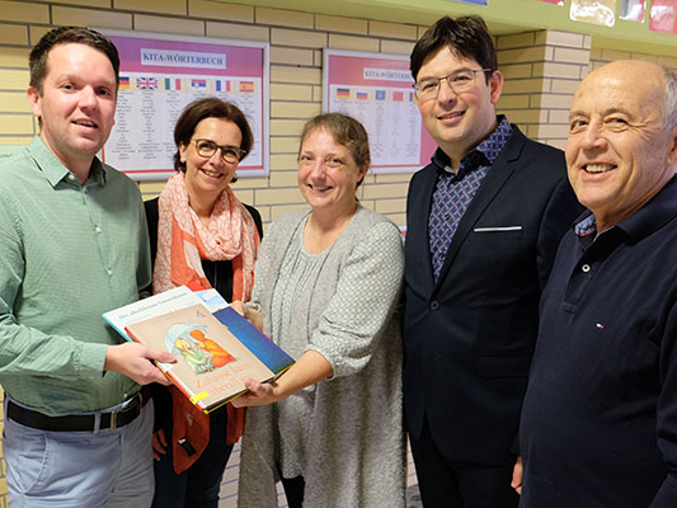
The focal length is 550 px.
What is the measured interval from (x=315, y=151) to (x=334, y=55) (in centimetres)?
144

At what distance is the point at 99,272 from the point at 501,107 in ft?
9.67

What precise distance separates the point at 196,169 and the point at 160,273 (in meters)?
0.42

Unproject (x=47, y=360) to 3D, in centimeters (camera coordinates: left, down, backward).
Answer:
(77, 28, -146)

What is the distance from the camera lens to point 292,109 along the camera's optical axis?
3.04 meters

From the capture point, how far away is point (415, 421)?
6.18ft

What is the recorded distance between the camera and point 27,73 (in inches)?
90.3

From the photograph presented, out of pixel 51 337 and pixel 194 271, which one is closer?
pixel 51 337

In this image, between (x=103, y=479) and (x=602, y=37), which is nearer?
(x=103, y=479)

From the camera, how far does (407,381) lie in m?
1.91

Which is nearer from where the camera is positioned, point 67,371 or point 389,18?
point 67,371

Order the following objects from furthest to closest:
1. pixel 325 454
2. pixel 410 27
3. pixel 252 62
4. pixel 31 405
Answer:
pixel 410 27, pixel 252 62, pixel 325 454, pixel 31 405

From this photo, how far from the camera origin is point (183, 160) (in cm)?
218

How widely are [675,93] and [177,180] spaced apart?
167 centimetres

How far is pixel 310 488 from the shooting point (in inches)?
76.0

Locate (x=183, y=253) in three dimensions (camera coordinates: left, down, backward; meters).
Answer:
(0.56, 0.00, -2.00)

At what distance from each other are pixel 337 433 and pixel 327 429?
39mm

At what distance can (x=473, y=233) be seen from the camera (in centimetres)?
170

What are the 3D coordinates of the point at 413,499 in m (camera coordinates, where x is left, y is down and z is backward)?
(-0.46, 1.52, -3.41)

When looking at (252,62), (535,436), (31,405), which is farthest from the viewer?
(252,62)

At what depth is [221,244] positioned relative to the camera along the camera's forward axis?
2.10 m

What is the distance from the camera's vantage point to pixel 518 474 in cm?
173

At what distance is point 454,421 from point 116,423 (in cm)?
106
